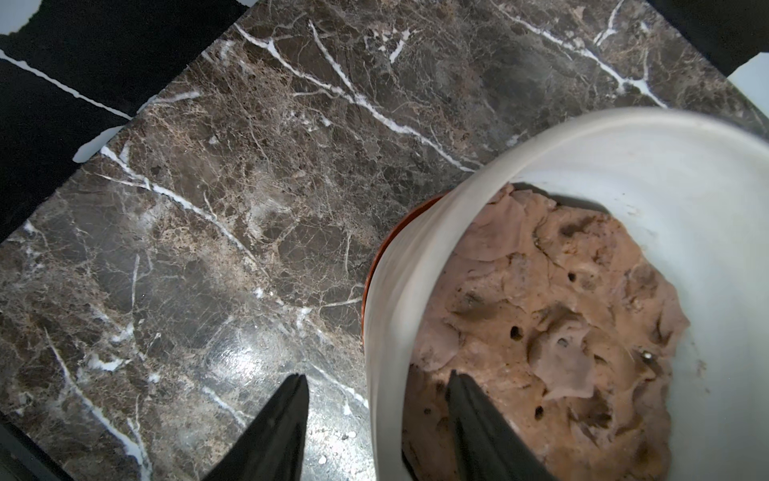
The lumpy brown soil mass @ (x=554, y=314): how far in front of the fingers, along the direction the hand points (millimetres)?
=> That'd be 51 millimetres.
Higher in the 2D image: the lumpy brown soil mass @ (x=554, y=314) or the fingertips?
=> In the 2D image, the lumpy brown soil mass @ (x=554, y=314) appears higher than the fingertips.
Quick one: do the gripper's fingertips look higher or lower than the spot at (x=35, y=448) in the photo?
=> The gripper's fingertips are higher in the photo.
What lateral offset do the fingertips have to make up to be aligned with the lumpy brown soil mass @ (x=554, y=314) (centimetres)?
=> 9.7 centimetres right, approximately.
